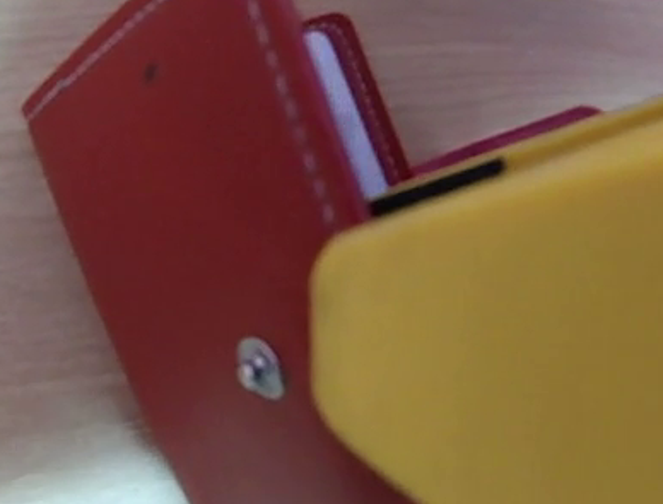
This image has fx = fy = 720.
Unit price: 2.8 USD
Find out if the spot at pixel x=320, y=210 is farther than 100 millimeters from the camera
True or false?
=> False.
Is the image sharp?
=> No, the image is somewhat blurry and soft.
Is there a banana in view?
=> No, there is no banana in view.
Looking at this photo, is the spot at pixel x=211, y=204 or the spot at pixel x=72, y=315 farther from where the picture was taken?
=> spot at pixel x=72, y=315
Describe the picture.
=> A red stitched case with a metal snap stud lies on a light wood-grain surface, partly covered by a smooth yellow object at the right.
What's the range from the camera to the card holder seen at x=197, y=279 in mm? Digits only.
=> 106
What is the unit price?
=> 2.8 USD
How long would a straight line from the spot at pixel x=320, y=210 to the card holder seen at x=197, y=279 be in mm? Digits only.
=> 33
